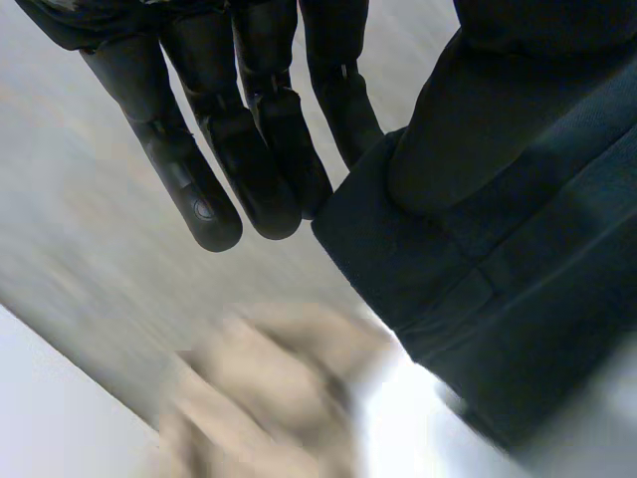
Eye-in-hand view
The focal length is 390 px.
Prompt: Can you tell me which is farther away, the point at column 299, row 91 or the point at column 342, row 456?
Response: The point at column 299, row 91.

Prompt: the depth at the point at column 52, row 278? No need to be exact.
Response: 557 millimeters.

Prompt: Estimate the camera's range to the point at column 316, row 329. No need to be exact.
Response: 451 millimeters.

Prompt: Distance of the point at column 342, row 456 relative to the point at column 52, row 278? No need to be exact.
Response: 484 millimeters.

